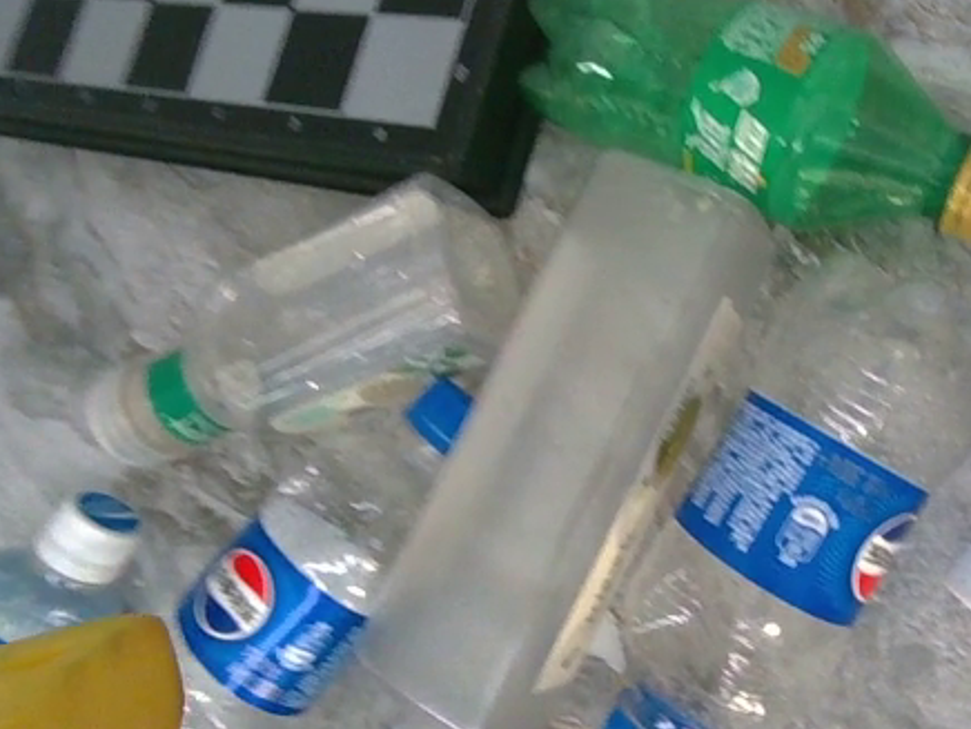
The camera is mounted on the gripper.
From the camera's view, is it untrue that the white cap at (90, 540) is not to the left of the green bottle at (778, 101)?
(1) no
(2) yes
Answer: 2
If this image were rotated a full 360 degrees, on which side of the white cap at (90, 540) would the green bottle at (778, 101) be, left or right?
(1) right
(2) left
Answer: 1
